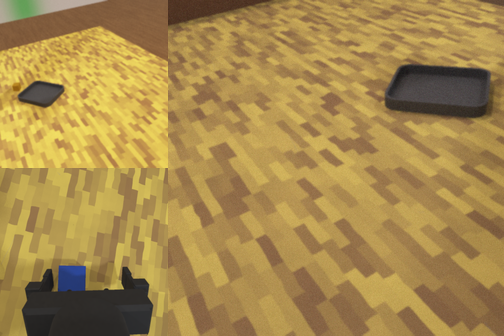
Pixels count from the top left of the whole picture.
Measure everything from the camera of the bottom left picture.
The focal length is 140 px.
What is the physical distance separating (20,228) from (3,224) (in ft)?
0.07

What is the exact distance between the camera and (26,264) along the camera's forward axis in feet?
0.61

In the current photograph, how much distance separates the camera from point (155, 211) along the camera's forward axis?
0.22m

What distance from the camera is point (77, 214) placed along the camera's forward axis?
202mm

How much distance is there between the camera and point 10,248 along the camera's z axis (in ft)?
0.61

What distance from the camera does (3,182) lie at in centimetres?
19.3

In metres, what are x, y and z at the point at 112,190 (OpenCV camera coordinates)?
(0.043, -0.093, 0.213)

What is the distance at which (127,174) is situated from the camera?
220mm

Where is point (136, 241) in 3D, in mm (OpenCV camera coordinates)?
(80, -17, 210)

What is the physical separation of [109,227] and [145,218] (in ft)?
0.20

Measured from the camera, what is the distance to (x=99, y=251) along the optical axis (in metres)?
0.20

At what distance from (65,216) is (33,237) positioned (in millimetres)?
51

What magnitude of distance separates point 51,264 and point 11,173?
134 mm

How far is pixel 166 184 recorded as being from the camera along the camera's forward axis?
22.8cm

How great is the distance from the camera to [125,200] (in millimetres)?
215

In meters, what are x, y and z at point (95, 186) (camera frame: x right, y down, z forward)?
(0.017, -0.098, 0.210)
